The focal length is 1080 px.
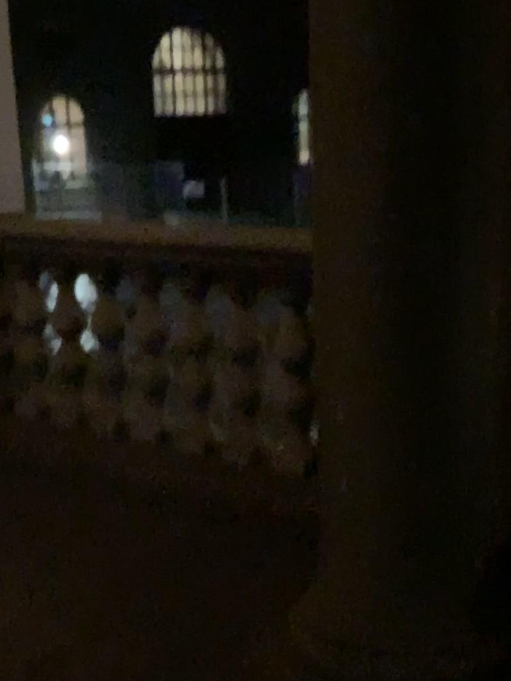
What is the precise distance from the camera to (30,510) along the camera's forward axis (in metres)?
3.90

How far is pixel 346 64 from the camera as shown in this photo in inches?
87.1

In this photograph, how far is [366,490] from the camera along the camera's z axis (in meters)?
2.39

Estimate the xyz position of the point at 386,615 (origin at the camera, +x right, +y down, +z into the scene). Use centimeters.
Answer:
(30, 62, 242)

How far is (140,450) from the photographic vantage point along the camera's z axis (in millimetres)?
3975

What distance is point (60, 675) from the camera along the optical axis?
2.72 meters

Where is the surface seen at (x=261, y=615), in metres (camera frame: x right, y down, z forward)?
(0.02, 0.78, 3.04)

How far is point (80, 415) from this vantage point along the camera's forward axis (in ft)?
13.9

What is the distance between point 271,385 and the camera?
3574mm

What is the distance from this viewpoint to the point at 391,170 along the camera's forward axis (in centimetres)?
223

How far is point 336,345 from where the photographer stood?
237 cm
